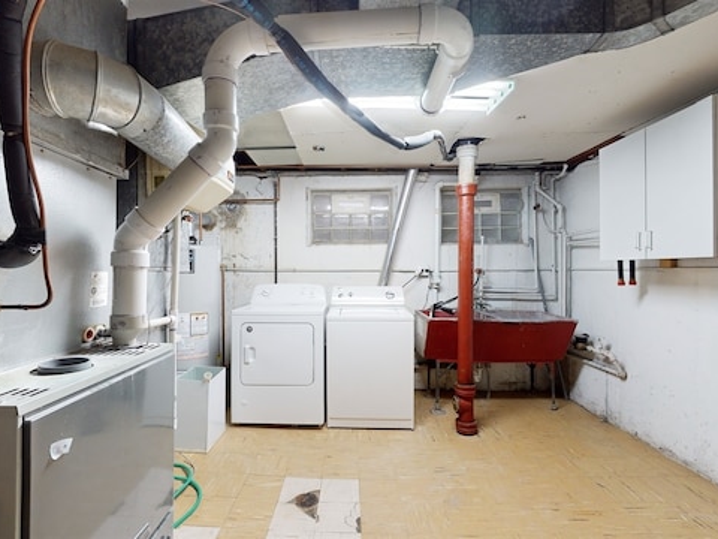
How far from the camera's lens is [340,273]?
3.75 meters

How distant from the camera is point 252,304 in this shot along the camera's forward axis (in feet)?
10.8

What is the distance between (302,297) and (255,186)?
1.27m

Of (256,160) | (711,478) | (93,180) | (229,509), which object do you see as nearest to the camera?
(93,180)

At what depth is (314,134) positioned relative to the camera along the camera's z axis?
8.67ft

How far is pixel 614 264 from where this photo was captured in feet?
10.5

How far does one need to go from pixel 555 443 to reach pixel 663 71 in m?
2.36

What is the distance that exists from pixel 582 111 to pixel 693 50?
0.62 m

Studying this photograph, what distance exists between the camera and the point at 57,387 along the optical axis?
87 cm

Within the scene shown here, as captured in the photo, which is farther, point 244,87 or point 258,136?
point 258,136

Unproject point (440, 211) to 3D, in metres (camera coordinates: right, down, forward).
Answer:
(0.79, -0.57, 3.77)

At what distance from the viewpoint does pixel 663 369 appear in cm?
269

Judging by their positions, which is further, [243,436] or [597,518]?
[243,436]

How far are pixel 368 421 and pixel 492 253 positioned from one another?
2.08 m

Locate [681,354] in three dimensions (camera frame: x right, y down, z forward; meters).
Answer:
(2.04, 0.54, 2.55)

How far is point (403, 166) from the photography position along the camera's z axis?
3646 millimetres

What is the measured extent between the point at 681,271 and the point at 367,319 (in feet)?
6.82

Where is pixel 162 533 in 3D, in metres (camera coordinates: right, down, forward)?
(-0.76, 1.01, 1.34)

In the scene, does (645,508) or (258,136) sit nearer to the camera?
(645,508)

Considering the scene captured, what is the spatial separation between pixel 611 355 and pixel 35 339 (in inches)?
147

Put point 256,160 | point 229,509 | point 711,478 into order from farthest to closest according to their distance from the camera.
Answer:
1. point 256,160
2. point 711,478
3. point 229,509

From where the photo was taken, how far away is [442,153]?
3.05m

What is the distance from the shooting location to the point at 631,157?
2.51 m
